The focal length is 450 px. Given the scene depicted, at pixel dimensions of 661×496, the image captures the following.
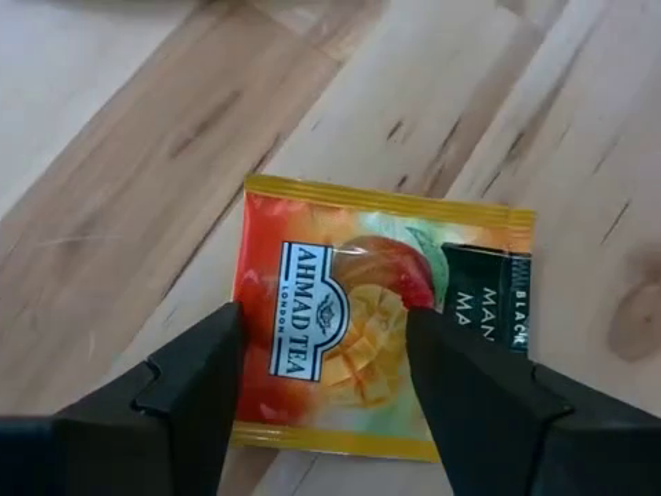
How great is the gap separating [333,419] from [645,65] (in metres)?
0.115

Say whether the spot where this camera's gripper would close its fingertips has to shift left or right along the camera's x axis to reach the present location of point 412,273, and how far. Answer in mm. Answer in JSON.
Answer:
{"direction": "right", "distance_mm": 19}

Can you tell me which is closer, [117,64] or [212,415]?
[212,415]

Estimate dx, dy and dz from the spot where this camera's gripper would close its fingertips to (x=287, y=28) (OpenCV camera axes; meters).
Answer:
(-0.011, -0.074, 0.000)

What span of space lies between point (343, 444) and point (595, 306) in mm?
66

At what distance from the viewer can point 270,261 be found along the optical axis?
102 millimetres

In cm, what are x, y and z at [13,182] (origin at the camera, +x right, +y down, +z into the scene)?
(-7.2, -1.5, 9.4)

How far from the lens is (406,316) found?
0.352ft

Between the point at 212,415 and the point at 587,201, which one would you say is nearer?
the point at 212,415

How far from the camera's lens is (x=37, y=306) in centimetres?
9.2

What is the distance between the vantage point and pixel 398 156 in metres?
0.108

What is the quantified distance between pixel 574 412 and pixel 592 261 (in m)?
0.057

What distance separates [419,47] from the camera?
0.367 feet

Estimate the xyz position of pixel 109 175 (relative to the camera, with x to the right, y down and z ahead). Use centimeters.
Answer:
(-5.1, -1.7, 9.9)

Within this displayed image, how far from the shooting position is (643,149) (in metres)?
0.114

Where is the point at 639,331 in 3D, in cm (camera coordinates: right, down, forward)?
(7.1, 1.9, 10.8)

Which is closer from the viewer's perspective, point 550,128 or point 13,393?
point 13,393

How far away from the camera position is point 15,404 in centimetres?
8.9

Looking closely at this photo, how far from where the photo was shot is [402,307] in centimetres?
10.1

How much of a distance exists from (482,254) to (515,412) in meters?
0.048

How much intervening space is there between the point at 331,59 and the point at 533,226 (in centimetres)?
6.3

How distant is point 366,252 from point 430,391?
33mm

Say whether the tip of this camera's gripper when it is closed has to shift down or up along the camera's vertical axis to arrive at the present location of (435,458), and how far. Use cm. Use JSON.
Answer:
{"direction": "down", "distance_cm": 2.7}

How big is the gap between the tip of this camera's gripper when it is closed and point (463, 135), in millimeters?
56

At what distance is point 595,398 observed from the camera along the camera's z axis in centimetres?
6.8
